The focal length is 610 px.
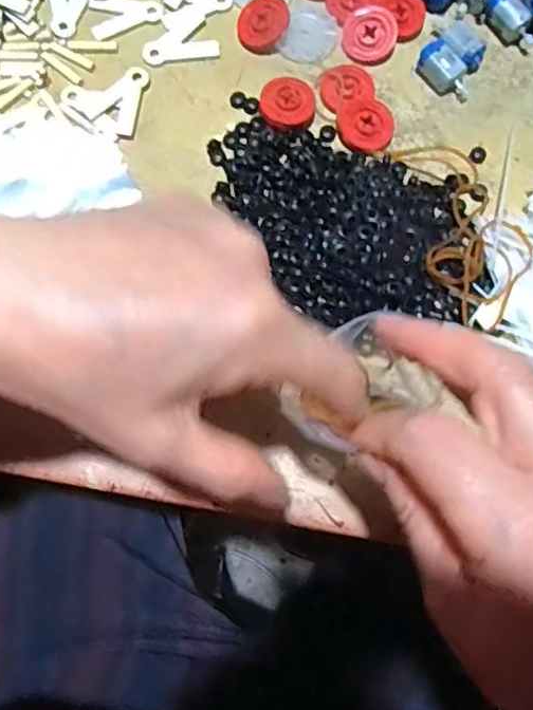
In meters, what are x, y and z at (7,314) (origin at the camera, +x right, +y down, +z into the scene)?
(-0.072, -0.011, 0.168)

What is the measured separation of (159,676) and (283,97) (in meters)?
0.37

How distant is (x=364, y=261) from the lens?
327mm

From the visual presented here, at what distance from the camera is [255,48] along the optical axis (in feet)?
1.22

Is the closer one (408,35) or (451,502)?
(451,502)

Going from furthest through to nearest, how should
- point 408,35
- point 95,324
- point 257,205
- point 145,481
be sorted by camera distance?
1. point 408,35
2. point 257,205
3. point 145,481
4. point 95,324

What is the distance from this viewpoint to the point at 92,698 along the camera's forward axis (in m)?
0.38

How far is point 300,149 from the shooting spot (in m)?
0.35

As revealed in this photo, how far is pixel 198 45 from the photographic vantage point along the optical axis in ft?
1.23

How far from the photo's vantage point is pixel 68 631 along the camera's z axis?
1.273ft

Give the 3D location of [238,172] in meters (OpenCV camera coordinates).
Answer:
(-0.016, -0.104, 0.351)

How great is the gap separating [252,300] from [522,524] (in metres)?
0.10

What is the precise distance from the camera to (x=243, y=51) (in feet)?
1.23

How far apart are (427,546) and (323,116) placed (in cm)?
26.6

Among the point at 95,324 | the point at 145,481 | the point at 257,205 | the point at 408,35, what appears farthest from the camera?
the point at 408,35

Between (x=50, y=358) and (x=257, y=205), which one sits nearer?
(x=50, y=358)

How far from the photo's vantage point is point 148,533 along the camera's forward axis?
427mm

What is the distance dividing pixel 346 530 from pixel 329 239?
0.15 meters

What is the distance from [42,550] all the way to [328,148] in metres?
0.31

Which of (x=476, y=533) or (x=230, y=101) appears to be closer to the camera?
(x=476, y=533)

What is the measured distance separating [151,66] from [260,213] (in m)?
0.12

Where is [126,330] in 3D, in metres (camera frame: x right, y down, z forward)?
(-0.040, -0.007, 0.172)

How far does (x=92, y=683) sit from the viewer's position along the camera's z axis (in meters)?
0.38
